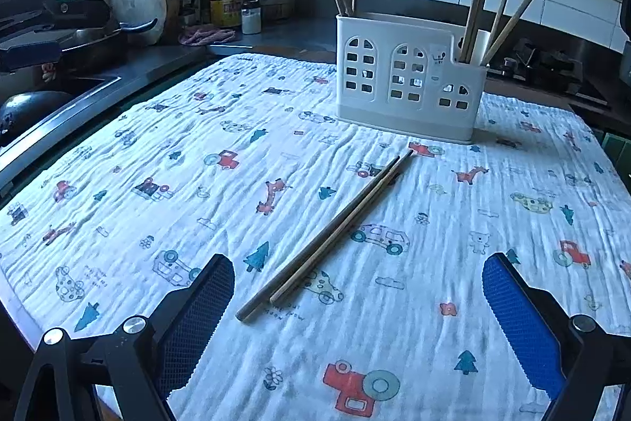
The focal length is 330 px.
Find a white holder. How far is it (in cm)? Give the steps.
Pixel: (404, 83)
Opposite edges: (336, 67), (482, 89)
Size in pixels = sqrt((482 - 336)^2 + (89 - 67)^2) = 148 px
Actual size: about 18.9 cm
Distance = focal length * actual size / size in pixels = 330 * 18.9 / 148 = 42.1 cm
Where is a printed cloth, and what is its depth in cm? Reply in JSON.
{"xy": [229, 210], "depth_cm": 28.9}
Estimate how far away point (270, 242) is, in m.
0.263
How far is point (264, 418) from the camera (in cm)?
14.4
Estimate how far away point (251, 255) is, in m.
0.249
